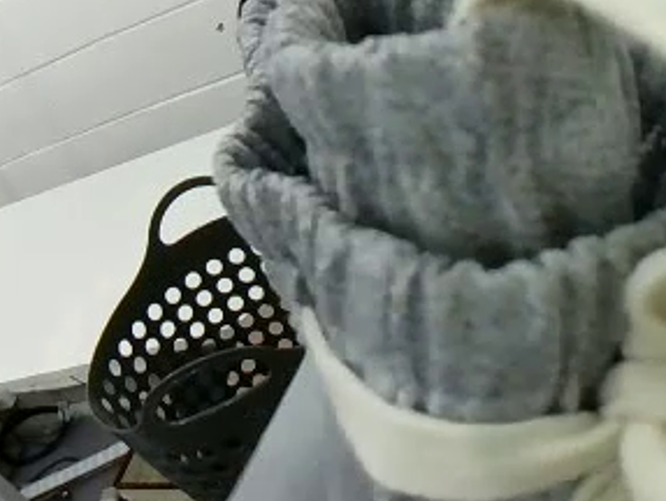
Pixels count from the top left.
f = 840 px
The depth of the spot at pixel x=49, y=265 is 1.27 m.
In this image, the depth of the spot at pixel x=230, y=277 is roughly 0.74 m.
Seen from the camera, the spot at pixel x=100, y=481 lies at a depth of 2.33 m.
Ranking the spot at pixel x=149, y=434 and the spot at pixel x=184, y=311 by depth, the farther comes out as the spot at pixel x=184, y=311.
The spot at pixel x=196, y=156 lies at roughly 1.37 m from the camera.
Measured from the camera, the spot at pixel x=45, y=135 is 1.83 m away.
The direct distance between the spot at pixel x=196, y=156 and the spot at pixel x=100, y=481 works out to 1.35 m.
